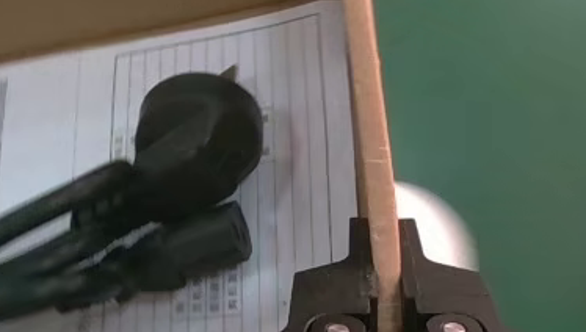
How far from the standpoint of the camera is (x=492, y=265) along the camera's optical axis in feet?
1.188

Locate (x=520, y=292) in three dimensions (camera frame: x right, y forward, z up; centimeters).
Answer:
(12.4, 35.7, -6.8)

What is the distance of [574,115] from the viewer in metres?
0.405

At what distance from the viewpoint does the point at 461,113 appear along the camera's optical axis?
39.9 cm

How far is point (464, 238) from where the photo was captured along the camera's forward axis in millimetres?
367

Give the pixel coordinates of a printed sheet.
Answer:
(163, 321)

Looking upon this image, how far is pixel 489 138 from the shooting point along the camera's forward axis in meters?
0.394

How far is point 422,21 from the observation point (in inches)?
16.68

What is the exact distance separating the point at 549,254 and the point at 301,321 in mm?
288

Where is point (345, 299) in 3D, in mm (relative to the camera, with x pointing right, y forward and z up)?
(10, 123, -25)

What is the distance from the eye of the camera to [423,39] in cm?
41.8

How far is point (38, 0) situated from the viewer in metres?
0.230

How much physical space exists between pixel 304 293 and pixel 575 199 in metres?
0.301
